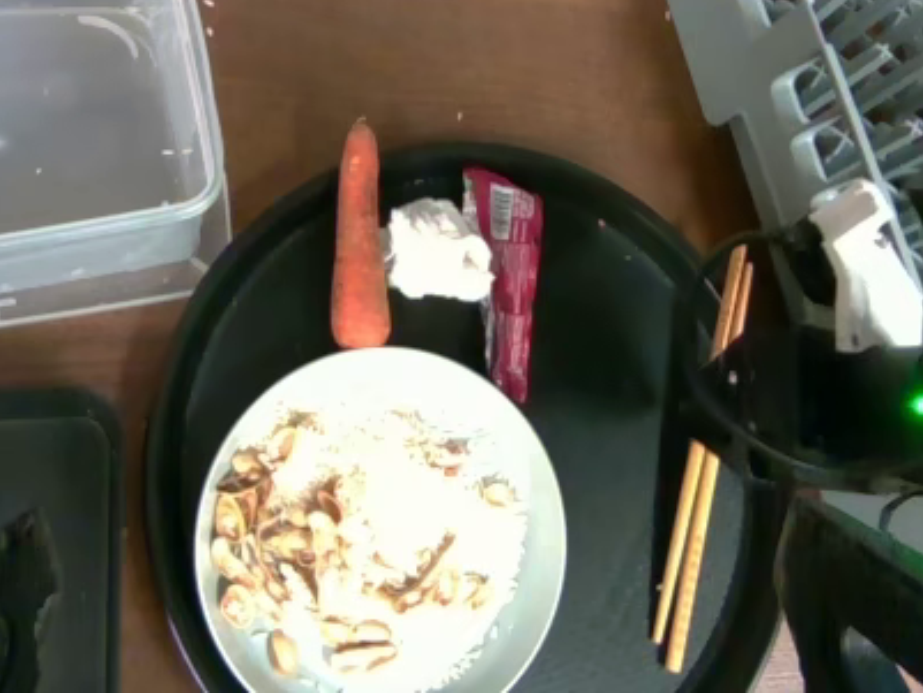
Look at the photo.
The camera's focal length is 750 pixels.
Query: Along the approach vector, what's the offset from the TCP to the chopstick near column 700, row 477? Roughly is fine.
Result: approx. 24 centimetres
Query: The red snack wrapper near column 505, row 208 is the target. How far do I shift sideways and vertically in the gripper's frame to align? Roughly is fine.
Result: right: 5 centimetres and down: 9 centimetres
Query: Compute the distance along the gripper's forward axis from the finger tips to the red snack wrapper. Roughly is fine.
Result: approx. 35 centimetres
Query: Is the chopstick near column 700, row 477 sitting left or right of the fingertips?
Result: right
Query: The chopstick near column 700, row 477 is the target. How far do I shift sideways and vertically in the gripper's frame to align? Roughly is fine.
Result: right: 15 centimetres and down: 20 centimetres
